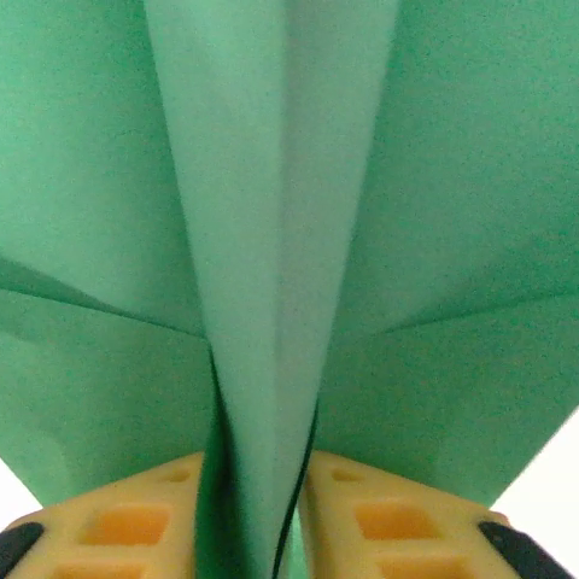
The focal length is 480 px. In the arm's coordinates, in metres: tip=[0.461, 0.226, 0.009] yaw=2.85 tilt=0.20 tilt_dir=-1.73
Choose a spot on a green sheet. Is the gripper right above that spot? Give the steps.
Green sheet: pixel (370, 205)
Where the gripper would land: (262, 473)
Offset right in the picture: about 0.018 m
Offset up in the picture: about 0.052 m
Picture right, in the arm's axes = (cos(yaw), sin(yaw)) = (cos(2.85), sin(2.85)) = (-0.958, 0.287)
Picture up, in the arm's axes = (-sin(yaw), cos(yaw)) = (-0.287, -0.958)
Move = offset right * picture right + offset up * picture up = 0.018 * (-0.958, 0.287) + 0.052 * (-0.287, -0.958) = (-0.032, -0.045) m
Target = tip + move = (0.461, 0.226) + (-0.032, -0.045) = (0.429, 0.181) m
Length of the move = sqrt((-0.032)^2 + (-0.045)^2) = 0.055 m
Lined up (within 0.02 m)? 0.055 >= 0.02, so no
